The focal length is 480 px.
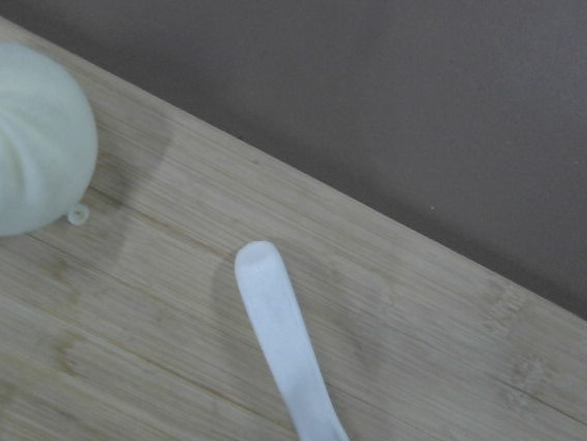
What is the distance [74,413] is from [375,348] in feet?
0.374

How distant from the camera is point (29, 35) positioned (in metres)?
0.160

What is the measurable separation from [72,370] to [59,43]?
0.120 meters

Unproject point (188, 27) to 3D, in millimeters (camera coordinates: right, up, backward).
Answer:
(-38, 71, -174)

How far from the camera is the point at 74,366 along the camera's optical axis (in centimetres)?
17.4

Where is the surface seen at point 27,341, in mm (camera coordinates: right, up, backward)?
(-97, -44, -172)

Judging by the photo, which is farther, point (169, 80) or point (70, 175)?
point (169, 80)

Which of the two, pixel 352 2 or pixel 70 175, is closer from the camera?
pixel 70 175

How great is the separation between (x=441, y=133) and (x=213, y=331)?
113mm

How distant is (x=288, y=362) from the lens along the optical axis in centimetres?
17.1

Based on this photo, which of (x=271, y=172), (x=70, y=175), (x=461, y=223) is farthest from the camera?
(x=461, y=223)

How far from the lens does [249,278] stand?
166 millimetres

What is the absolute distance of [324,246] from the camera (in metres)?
0.172

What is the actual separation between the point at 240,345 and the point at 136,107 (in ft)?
0.302

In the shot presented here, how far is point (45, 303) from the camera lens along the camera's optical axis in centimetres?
17.1

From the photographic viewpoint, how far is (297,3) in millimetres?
175

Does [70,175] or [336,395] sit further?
[336,395]

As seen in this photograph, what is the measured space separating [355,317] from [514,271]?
6.8cm

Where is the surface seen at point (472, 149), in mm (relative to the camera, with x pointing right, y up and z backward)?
(68, 27, -185)

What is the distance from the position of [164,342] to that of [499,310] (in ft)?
0.404

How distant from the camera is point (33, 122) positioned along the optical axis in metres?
0.131

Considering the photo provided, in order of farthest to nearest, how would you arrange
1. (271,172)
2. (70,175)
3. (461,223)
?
(461,223) → (271,172) → (70,175)

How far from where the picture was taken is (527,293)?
177 mm
